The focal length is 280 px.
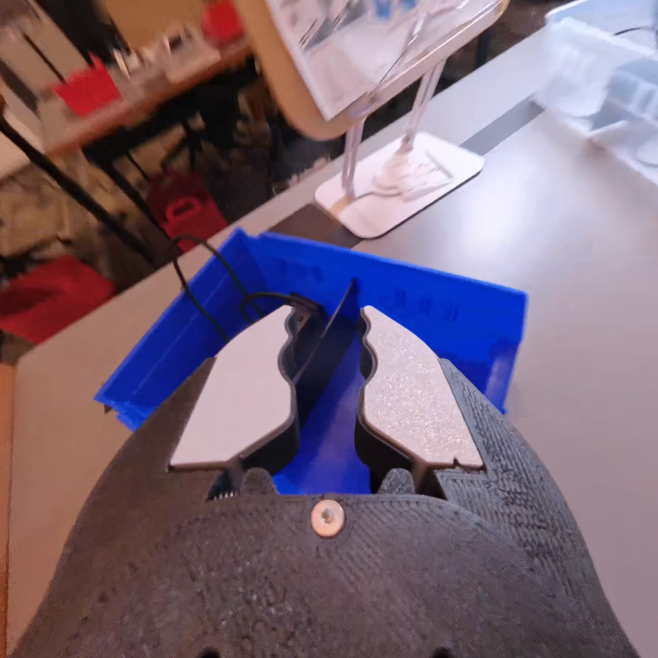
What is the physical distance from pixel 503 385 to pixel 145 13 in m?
1.66

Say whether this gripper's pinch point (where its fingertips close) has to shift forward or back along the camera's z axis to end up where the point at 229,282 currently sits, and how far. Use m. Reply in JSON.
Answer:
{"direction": "forward", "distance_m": 0.169}

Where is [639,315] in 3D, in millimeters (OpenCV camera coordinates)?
(297, -13, 264)

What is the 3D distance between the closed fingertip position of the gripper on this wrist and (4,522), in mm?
442

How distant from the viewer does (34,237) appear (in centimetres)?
223.7

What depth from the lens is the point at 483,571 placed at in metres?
0.04

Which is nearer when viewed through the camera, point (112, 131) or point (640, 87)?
point (640, 87)

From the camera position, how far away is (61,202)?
246.5cm

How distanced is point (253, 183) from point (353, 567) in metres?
2.12

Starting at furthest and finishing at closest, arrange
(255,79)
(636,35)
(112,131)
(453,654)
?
(255,79) → (112,131) → (636,35) → (453,654)

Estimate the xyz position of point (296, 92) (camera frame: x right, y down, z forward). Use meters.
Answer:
(-0.027, -0.200, 0.233)

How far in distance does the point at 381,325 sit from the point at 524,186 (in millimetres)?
407

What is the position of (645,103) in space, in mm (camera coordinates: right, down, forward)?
(354, -252, 309)

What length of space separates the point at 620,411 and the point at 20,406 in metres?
0.69

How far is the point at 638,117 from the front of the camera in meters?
0.32

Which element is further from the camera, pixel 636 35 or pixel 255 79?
pixel 255 79

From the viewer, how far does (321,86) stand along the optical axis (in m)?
0.24

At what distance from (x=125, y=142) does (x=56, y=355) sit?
1.23m

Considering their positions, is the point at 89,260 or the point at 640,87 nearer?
the point at 640,87

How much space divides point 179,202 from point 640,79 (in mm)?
1617

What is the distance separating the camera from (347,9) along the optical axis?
0.23 meters

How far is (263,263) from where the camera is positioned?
1.075ft

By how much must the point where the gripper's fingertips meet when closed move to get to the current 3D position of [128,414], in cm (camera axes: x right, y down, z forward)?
(-16.4, 7.9, 8.2)

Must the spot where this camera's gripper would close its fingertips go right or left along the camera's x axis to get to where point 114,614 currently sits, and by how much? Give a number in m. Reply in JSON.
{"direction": "left", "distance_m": 0.030}

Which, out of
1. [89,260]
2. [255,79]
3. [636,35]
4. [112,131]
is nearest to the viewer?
[636,35]

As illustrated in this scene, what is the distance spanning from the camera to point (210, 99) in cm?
122.7

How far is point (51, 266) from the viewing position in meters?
1.49
